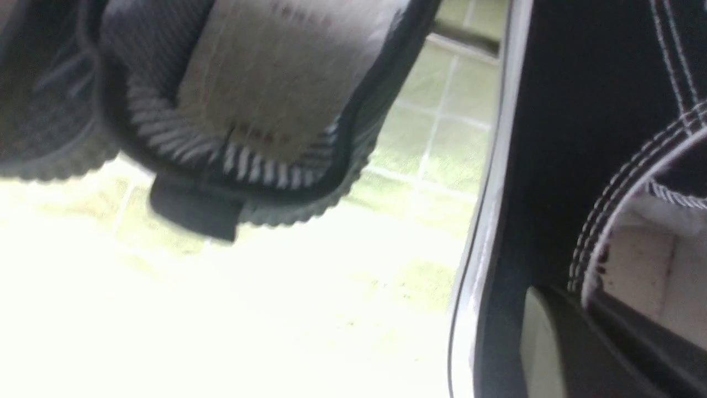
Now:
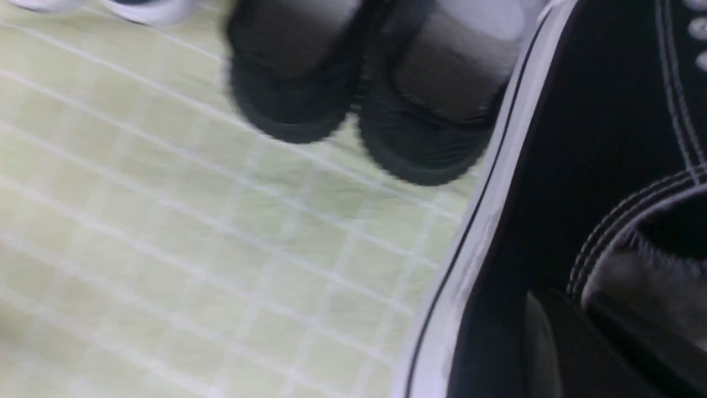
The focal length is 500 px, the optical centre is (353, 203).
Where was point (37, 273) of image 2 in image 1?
out of view
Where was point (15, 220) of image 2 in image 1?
out of view
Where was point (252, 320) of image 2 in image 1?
out of view
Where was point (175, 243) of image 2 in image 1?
out of view
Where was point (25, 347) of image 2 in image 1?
out of view
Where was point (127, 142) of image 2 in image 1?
out of view
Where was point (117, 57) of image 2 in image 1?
out of view
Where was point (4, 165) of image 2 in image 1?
out of view
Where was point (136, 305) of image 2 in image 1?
out of view
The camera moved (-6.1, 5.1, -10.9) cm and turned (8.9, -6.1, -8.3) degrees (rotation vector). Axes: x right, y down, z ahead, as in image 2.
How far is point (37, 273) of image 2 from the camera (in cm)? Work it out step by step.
Same point in image 1: out of view, so can't triangulate
Depth by eye ≈ 39.7 cm
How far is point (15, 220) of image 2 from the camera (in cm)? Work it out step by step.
Same point in image 1: out of view, so can't triangulate
Depth by eye ≈ 40.0 cm
